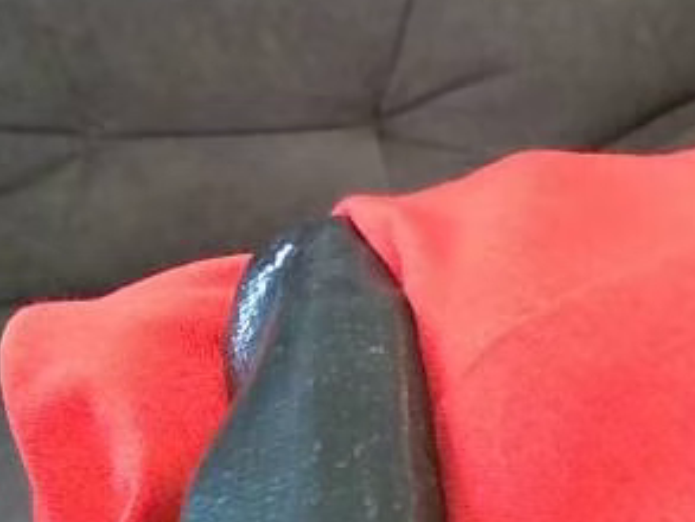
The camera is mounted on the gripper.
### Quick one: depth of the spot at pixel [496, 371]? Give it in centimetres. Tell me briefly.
I'd say 6.3 centimeters.

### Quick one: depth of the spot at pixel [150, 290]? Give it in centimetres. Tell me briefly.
I'd say 10.6 centimeters.

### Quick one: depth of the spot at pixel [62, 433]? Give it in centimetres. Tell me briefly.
I'd say 9.7 centimeters.

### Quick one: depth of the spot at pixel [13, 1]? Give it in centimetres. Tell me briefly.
I'd say 72.6 centimeters.

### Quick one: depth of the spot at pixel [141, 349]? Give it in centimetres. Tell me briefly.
I'd say 9.7 centimeters.

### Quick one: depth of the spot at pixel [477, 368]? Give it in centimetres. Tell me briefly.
I'd say 6.4 centimeters.

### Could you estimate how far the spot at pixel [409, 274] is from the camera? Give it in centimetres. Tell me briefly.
Its depth is about 7.9 centimeters.

